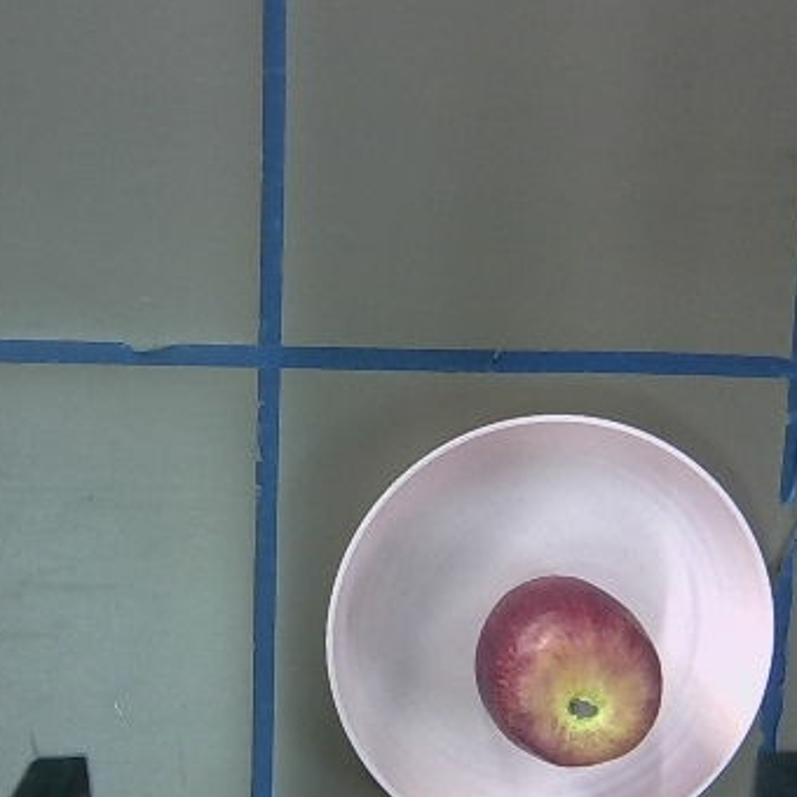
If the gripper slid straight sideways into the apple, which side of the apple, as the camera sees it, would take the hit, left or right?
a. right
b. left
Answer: b
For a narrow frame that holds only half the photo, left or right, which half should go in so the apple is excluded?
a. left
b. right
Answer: a
